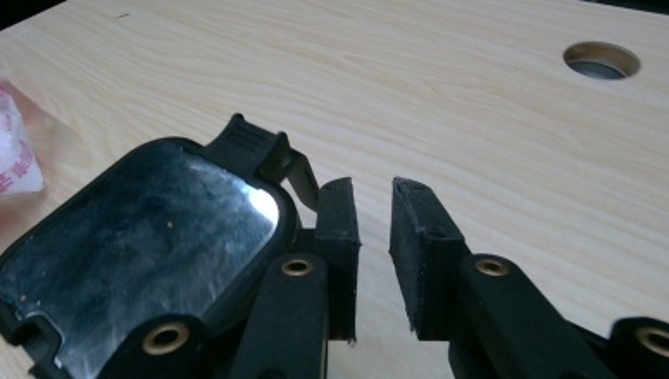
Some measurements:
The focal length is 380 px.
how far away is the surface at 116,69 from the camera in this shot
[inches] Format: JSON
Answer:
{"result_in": 13}
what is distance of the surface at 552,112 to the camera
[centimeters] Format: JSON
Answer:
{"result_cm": 24}
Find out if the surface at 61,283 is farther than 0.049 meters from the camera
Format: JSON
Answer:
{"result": true}
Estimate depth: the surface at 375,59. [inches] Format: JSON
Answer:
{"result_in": 12}
